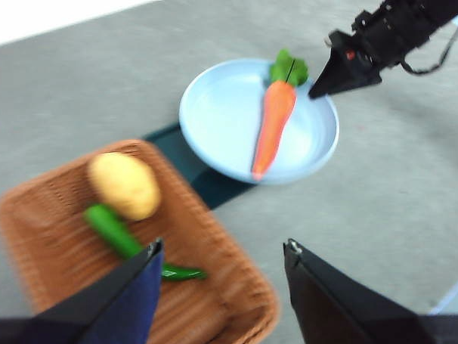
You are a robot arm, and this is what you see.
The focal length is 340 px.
After exchanging the two side halves of this picture, would the left half contain the yellow-tan potato?
no
If a plan requires the yellow-tan potato to be left of the gripper in the camera view, is that requirement met?
yes
